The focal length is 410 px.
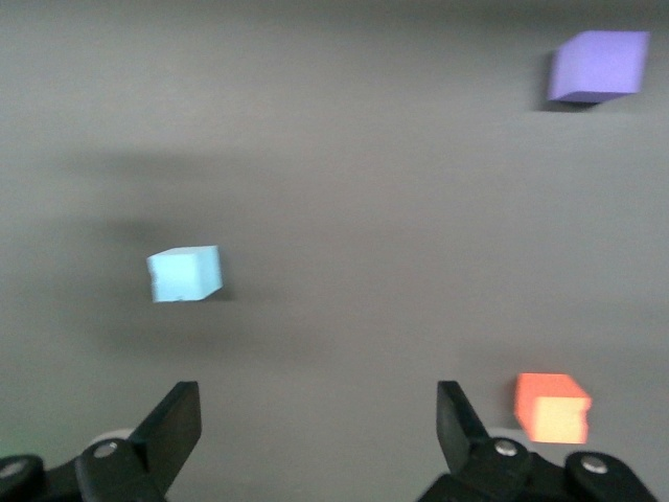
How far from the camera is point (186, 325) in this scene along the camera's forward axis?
57.7 cm

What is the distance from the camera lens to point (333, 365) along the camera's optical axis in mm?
569

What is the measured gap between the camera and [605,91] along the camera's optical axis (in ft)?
1.393

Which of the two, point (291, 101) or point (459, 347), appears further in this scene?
point (459, 347)

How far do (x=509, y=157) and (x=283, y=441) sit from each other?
50.5cm

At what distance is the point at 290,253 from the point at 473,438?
1.465 ft

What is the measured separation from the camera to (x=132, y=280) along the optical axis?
571mm

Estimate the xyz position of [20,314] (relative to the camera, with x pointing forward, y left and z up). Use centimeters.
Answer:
(59.5, 47.1, -9.2)

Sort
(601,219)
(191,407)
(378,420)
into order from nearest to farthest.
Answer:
(191,407) < (601,219) < (378,420)

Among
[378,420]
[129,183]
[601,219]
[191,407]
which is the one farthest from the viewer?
[378,420]

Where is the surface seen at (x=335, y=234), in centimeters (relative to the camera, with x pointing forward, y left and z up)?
(53.5, 0.3, 2.3)

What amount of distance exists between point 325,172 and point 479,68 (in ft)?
0.732

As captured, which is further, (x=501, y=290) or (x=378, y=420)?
(x=378, y=420)

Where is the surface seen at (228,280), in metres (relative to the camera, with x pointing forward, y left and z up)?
(0.560, 0.151, -0.039)

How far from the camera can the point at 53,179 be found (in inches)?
21.72

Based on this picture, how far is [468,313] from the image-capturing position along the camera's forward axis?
540 mm

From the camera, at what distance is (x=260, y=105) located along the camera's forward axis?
1.678ft

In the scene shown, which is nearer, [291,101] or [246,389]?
[291,101]

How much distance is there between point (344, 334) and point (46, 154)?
1.559 feet

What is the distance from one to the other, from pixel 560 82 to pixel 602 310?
0.293 meters

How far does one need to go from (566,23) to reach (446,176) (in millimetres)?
218

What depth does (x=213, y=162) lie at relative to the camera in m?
0.530

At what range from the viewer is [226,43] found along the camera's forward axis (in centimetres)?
50.1
